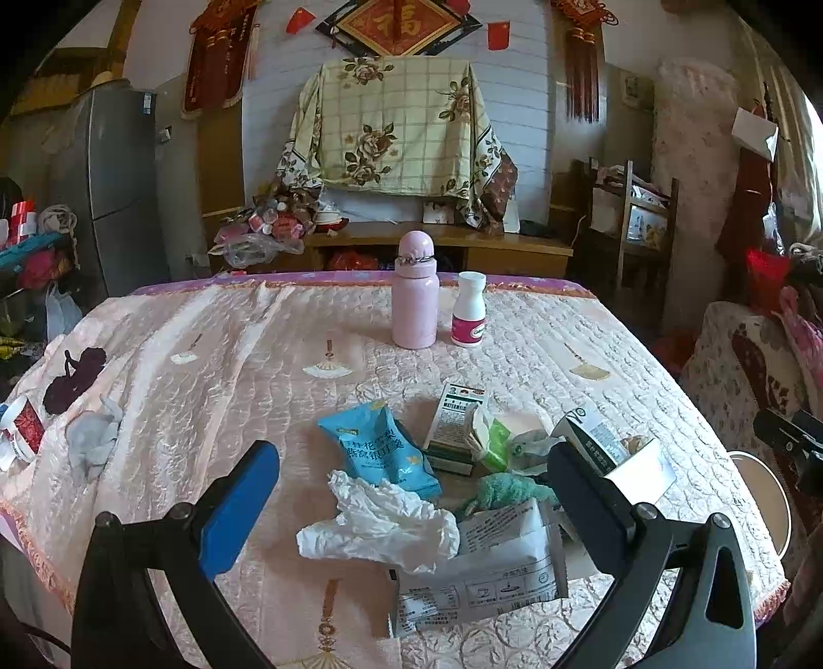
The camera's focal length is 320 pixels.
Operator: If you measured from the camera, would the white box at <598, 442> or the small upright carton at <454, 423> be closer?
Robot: the white box
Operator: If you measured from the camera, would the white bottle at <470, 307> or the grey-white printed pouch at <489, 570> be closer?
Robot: the grey-white printed pouch
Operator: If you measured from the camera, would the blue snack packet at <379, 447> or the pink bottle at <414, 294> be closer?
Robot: the blue snack packet
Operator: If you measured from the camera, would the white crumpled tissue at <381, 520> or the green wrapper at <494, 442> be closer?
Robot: the white crumpled tissue
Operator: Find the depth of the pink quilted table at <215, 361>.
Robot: 17.0 inches
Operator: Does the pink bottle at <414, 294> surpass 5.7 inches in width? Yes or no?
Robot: no
